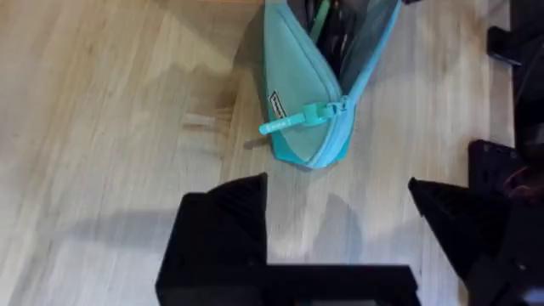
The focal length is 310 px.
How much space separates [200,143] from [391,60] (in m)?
0.250

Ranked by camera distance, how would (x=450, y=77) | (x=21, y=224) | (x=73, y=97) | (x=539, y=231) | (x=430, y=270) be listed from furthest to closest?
(x=450, y=77)
(x=430, y=270)
(x=73, y=97)
(x=21, y=224)
(x=539, y=231)

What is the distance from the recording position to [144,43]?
1.019 feet

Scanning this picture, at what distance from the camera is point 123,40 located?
1.006 ft

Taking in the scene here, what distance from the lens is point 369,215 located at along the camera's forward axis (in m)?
0.329

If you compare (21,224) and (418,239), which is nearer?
(21,224)

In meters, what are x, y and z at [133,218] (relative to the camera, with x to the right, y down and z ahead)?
(-0.121, 0.056, 0.275)

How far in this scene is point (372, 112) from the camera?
35.5 centimetres

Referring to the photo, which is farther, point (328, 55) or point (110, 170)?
point (328, 55)

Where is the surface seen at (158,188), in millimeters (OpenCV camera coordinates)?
(-102, 30, 285)

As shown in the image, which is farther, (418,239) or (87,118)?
(418,239)

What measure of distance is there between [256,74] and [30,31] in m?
0.216

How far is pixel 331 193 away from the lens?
1.063ft

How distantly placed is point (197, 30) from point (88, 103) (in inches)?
5.13

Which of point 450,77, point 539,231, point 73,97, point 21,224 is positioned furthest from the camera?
point 450,77

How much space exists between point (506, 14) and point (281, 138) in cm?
38.9

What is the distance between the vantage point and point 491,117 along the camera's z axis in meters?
0.395

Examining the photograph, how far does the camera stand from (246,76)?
1.078ft

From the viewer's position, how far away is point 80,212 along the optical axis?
267 millimetres

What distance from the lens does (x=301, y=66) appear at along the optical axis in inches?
9.92

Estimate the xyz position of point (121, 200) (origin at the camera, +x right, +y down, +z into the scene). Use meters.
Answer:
(-0.132, 0.039, 0.276)

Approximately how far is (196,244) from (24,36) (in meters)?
0.291

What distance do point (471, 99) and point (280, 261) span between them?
315 millimetres
